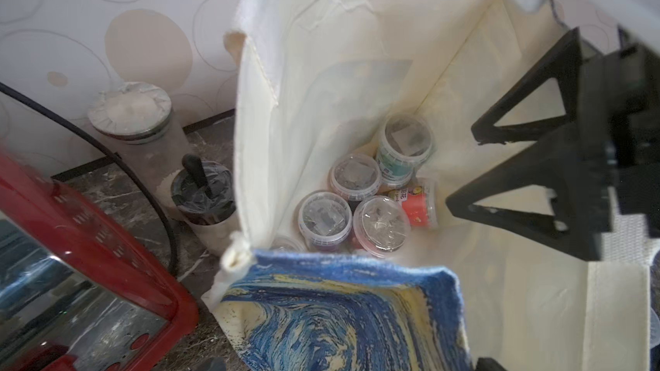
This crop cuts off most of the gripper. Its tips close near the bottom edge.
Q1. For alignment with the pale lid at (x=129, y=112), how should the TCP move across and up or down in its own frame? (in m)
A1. left: 0.21 m, up: 0.06 m

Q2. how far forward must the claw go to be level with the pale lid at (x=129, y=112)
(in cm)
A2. approx. 20 cm

